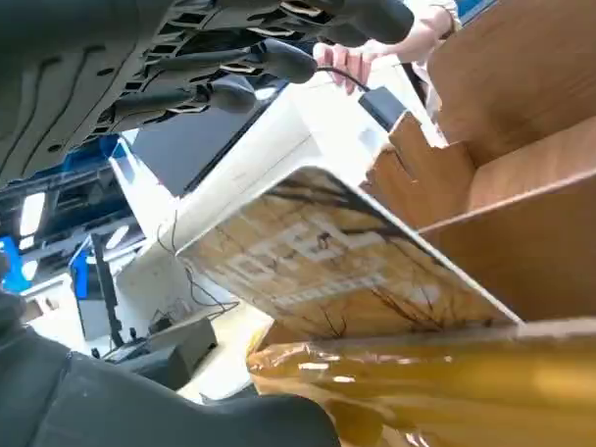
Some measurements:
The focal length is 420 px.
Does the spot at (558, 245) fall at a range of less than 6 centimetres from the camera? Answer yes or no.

No

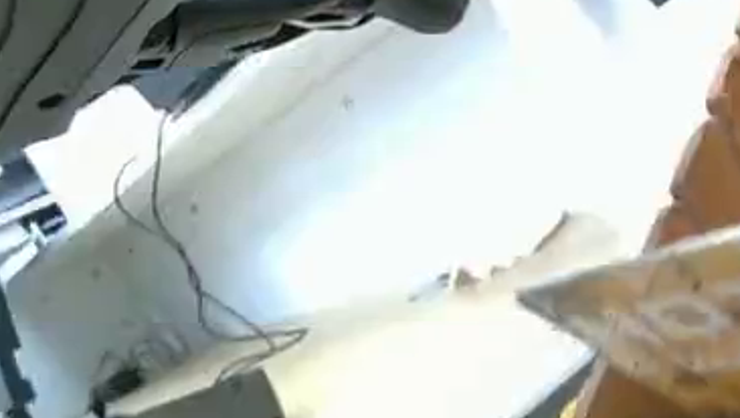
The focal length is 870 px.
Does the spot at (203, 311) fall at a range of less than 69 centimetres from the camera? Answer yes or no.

No

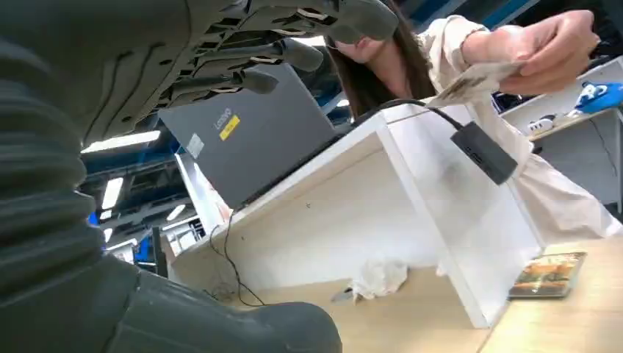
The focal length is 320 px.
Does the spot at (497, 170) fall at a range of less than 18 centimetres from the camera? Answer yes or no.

No

